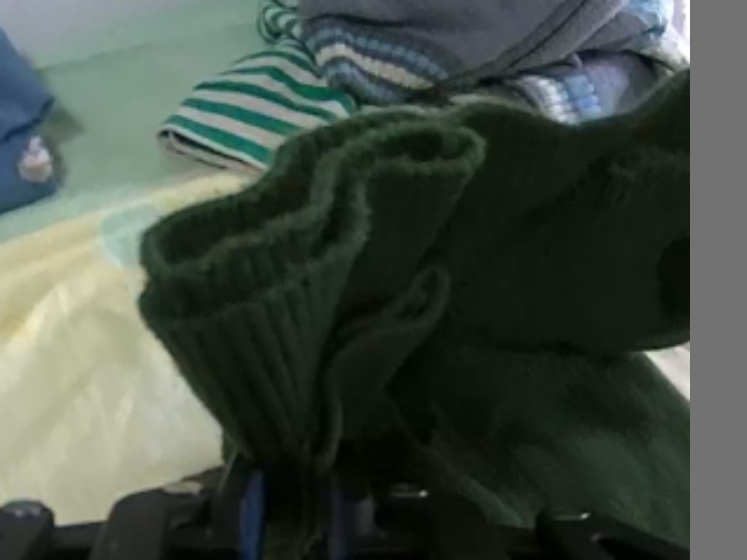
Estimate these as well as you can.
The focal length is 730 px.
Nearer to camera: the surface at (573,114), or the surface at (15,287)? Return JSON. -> {"result": "surface at (15,287)"}
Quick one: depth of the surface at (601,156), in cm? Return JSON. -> {"result_cm": 16.0}
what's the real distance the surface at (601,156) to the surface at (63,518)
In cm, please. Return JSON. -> {"result_cm": 22.3}
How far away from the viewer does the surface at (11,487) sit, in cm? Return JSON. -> {"result_cm": 25.9}
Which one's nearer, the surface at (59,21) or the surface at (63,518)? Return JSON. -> {"result": "surface at (63,518)"}
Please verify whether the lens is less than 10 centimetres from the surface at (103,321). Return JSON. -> {"result": false}
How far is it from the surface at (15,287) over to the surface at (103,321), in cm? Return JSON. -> {"result_cm": 5.6}
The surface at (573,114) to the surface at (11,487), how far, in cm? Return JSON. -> {"result_cm": 38.6}
